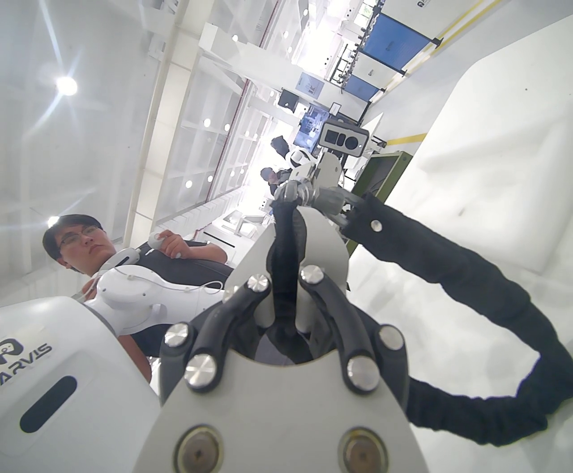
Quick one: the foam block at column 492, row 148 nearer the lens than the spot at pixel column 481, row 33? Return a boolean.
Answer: True
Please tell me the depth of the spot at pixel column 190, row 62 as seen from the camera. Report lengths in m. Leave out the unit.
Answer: 3.61
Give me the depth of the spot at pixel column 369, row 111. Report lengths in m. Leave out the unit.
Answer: 5.34
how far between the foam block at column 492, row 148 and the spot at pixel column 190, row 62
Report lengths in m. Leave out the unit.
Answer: 4.77
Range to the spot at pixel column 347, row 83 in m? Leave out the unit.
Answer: 4.94
